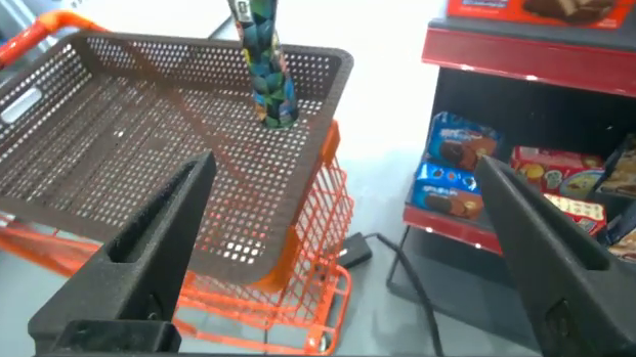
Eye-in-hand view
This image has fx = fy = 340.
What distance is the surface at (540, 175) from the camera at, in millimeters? The depth of the surface at (540, 175) is 654 millimeters.
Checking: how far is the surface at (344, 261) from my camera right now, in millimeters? From where the picture was taken, the surface at (344, 261) is about 1153 millimeters away.
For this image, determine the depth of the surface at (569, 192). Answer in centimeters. The surface at (569, 192) sits 66.1 centimeters from the camera.
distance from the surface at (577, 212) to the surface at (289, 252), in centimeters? The distance separating the surface at (577, 212) and the surface at (289, 252) is roughly 49.7 centimeters.
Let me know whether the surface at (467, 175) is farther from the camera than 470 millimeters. Yes.
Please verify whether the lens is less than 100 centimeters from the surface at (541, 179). Yes.
